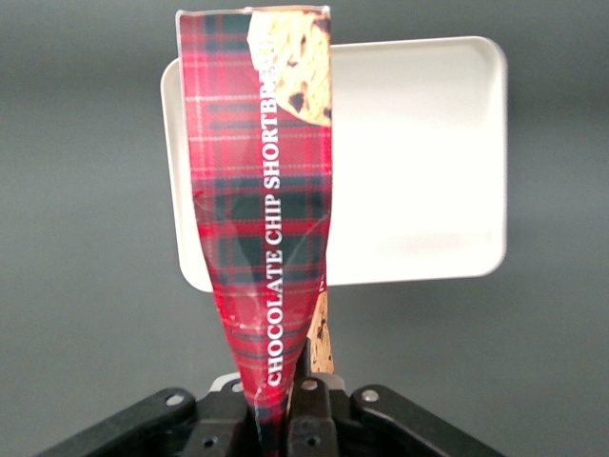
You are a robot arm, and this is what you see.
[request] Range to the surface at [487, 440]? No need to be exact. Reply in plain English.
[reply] 19 inches or so.
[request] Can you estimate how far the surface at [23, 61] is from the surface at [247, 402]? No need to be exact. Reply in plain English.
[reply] roughly 20 inches
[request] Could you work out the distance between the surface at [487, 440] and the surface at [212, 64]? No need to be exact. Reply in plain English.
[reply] The distance is about 22 inches.
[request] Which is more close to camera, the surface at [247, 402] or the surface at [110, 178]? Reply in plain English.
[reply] That would be the surface at [247, 402].
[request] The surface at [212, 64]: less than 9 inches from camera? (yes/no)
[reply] yes
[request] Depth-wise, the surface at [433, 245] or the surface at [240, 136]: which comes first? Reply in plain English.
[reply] The closer one is the surface at [240, 136].
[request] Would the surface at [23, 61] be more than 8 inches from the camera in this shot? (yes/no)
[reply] yes
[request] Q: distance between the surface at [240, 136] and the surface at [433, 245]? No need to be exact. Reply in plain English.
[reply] Somewhere around 15 inches.
